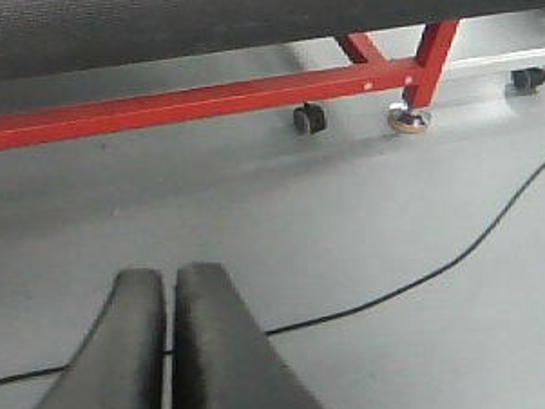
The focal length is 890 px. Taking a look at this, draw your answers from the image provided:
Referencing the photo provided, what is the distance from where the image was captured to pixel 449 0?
702mm

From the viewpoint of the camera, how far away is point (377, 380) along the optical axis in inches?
52.86

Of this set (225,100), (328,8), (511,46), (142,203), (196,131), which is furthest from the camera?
(511,46)

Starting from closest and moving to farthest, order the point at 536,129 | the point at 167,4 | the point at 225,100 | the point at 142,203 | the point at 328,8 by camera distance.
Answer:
the point at 167,4, the point at 328,8, the point at 225,100, the point at 142,203, the point at 536,129

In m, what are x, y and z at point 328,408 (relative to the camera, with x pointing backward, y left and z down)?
(-1.300, -0.074, 0.281)

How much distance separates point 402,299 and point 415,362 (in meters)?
0.145

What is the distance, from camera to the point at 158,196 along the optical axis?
4.400ft

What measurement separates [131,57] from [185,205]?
72.0 centimetres

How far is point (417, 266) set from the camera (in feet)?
4.803

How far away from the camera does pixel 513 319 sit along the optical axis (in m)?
1.459

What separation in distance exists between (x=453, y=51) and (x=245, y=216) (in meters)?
0.816

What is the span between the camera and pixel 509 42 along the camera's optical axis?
2001 millimetres

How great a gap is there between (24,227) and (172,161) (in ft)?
0.903

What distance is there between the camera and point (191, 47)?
1.614ft

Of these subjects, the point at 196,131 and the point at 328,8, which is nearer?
the point at 328,8

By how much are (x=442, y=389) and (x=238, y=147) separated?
1.531 feet

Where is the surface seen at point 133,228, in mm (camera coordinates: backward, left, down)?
(-1287, 202, 37)

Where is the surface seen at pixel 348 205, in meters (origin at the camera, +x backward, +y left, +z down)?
(-1.386, -0.113, 0.001)

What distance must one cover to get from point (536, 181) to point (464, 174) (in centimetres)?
12.9

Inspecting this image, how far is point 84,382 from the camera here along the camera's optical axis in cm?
8.8

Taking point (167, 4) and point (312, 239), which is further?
point (312, 239)

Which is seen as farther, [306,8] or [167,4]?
[306,8]

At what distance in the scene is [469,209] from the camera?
162.3cm
